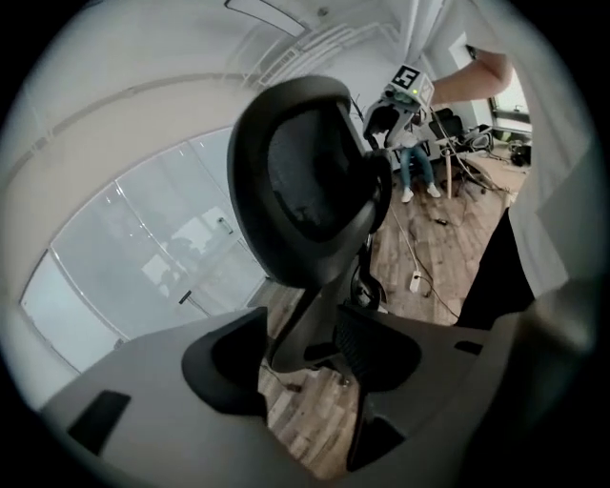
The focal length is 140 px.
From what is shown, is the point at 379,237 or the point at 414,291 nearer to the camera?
the point at 414,291

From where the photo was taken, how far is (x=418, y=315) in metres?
0.818

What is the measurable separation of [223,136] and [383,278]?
301.4cm

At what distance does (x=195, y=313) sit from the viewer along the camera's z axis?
1443mm

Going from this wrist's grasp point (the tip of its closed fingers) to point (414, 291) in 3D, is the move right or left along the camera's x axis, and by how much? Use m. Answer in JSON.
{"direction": "right", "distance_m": 0.873}

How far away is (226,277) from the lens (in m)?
1.805

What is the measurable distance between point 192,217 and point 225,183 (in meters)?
0.718

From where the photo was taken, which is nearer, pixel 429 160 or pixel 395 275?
pixel 395 275

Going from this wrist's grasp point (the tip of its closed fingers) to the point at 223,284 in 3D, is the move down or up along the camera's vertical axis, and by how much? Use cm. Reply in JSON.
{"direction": "down", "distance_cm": 53.1}

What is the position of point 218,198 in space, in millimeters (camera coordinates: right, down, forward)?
(-1225, -614, 1825)

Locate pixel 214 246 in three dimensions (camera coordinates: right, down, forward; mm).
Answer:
(-1199, 62, 1737)

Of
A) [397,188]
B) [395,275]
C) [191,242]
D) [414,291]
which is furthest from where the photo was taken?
[397,188]

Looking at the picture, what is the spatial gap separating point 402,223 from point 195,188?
2.736 m

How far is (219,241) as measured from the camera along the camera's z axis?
1795 mm

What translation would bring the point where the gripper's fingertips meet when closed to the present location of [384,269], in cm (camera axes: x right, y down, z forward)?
(77.1, 21.6, 117.8)

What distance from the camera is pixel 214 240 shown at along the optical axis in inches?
68.63

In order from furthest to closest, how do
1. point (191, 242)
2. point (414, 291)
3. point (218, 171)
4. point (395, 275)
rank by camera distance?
point (218, 171) > point (191, 242) > point (395, 275) > point (414, 291)

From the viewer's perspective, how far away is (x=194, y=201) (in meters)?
1.576

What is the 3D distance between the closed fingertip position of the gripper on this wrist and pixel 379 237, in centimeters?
178.8

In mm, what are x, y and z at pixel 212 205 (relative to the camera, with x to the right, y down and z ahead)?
(-1275, -501, 1748)

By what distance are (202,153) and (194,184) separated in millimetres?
519

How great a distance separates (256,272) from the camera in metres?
2.165

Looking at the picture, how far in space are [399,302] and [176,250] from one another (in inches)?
92.47

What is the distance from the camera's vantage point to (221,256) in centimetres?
179.0

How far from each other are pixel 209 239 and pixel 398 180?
311.9 cm

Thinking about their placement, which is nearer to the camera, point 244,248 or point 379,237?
point 379,237

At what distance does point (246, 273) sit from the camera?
6.674 feet
